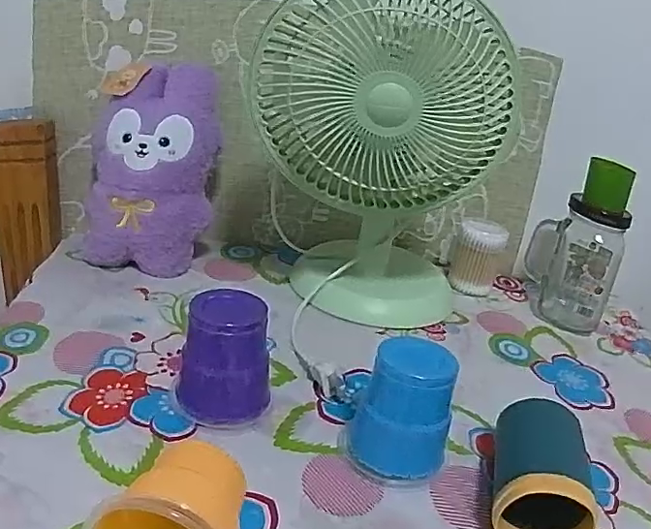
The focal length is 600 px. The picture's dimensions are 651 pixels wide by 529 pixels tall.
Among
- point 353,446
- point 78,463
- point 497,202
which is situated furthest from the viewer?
point 497,202

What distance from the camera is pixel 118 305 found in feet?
1.739

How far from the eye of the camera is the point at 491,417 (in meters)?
0.454

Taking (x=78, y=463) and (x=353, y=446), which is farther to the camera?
(x=353, y=446)

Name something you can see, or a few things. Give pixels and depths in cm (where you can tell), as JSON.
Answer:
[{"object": "purple plush toy", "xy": [150, 171], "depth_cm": 56.6}, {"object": "purple cup", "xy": [225, 357], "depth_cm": 37.8}, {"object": "green fan", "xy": [383, 133], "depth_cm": 45.2}, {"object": "swab box", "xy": [480, 259], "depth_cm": 65.1}, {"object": "blue cup", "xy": [404, 409], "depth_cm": 35.2}, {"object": "fan cable", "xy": [320, 372]}]

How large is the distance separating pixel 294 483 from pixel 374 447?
0.056 metres

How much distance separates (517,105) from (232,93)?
31.6 cm

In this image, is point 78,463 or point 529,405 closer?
point 78,463

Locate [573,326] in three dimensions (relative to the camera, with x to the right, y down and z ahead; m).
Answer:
(0.275, 0.058, 0.617)

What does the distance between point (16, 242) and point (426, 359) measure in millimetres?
500

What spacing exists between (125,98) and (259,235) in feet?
0.750

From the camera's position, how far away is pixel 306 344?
20.25 inches

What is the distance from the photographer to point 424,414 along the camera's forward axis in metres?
0.352

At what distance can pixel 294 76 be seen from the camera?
0.455 metres

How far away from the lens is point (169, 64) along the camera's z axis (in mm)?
617

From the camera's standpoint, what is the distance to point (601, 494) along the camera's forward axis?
38.3cm

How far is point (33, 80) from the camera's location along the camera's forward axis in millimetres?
606

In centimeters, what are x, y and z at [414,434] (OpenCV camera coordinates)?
(5.6, 10.3, 35.3)
